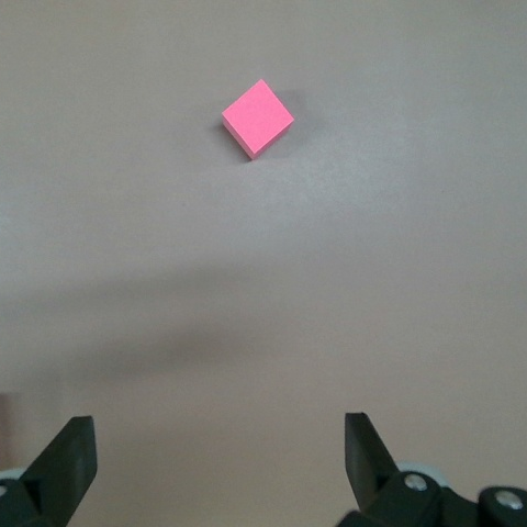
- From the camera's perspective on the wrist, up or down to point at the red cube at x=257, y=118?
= up
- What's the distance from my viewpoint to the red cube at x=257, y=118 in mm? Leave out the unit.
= 471
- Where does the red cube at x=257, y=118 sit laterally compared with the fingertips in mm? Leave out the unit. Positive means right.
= 22
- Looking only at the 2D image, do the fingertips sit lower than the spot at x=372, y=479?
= no
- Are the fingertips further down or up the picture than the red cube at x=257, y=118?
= down
